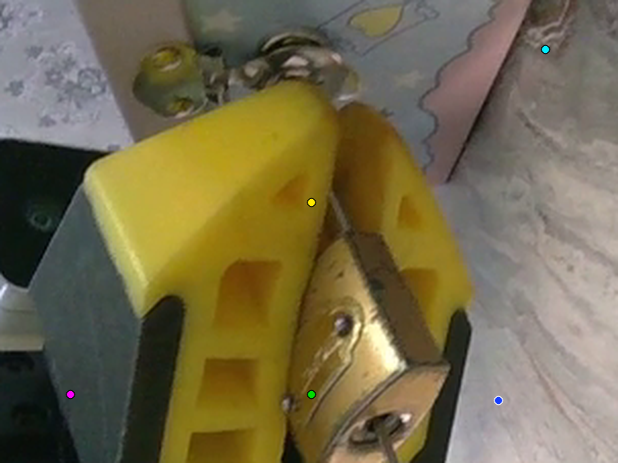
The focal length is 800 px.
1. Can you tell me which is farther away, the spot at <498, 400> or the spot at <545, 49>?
The spot at <498, 400>
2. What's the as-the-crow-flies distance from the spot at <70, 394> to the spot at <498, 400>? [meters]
Approximately 0.117 m
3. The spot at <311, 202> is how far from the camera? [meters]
Approximately 0.117 m
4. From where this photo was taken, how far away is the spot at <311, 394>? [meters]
Approximately 0.117 m
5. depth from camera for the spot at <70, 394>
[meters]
Approximately 0.129 m
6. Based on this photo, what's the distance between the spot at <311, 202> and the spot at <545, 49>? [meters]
Approximately 0.058 m
